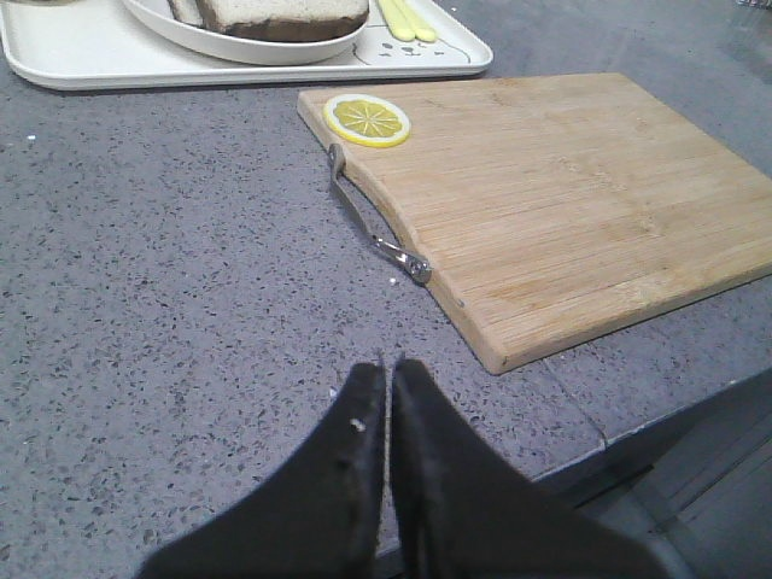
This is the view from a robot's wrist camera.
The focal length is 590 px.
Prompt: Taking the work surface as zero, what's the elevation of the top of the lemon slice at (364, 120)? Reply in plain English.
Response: Its top is 0.022 m up.

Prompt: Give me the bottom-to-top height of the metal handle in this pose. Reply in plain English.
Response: Its top is 0.017 m up.

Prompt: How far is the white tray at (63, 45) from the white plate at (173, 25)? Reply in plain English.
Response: roughly 0.076 m

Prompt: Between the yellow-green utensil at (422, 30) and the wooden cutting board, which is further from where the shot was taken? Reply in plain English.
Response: I think the yellow-green utensil.

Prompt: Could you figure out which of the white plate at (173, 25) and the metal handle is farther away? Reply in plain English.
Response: The white plate is the more distant one.

